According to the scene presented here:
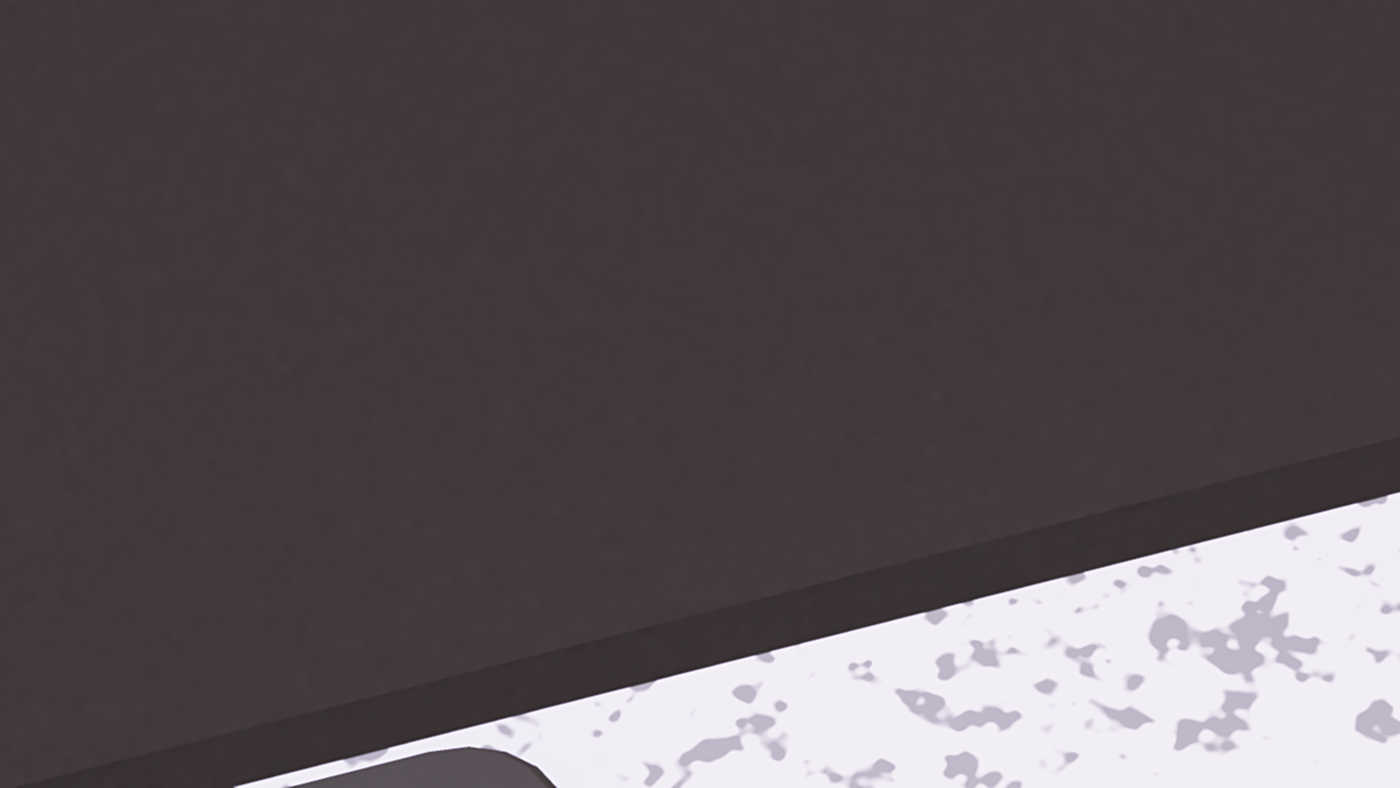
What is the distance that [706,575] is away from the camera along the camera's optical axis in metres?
0.28

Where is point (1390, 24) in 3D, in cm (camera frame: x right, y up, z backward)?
(7.6, 4.1, -24.1)

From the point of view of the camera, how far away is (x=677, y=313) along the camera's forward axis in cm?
25.0

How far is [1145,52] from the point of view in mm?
238

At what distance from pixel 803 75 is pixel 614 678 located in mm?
93

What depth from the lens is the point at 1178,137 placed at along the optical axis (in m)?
0.25

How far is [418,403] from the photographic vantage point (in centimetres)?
25.3

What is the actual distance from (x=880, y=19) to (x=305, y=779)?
0.839 feet

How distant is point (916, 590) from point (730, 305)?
0.187ft

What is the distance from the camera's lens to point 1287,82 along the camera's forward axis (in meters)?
0.24

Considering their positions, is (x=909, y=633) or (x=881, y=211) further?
(x=909, y=633)

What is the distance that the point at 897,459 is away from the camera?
0.888ft

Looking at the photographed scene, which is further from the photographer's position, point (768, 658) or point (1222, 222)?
point (768, 658)

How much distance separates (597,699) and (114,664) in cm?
17.6

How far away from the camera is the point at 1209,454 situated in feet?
0.92

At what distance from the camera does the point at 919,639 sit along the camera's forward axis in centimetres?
43.3

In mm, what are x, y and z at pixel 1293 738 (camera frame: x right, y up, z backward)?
(108, -63, -399)

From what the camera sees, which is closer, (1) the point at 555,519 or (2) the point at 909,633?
(1) the point at 555,519

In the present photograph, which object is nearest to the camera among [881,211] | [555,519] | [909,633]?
[881,211]

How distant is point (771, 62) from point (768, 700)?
22.0cm

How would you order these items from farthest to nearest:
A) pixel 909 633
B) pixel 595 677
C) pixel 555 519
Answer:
pixel 909 633
pixel 595 677
pixel 555 519

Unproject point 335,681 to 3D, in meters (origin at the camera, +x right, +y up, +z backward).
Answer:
(-0.047, -0.037, -0.280)

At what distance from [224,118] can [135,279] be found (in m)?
0.02
